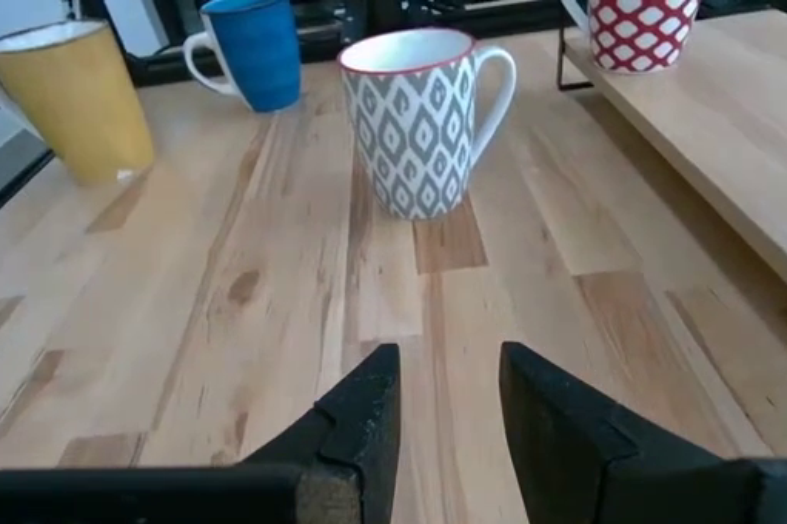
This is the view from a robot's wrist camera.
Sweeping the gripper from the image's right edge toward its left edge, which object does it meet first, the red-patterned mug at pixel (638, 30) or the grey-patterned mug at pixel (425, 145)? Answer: the red-patterned mug
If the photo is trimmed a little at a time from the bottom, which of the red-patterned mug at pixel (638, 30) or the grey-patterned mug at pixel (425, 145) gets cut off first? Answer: the grey-patterned mug
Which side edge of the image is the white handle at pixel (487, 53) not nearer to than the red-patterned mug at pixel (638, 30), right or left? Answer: right
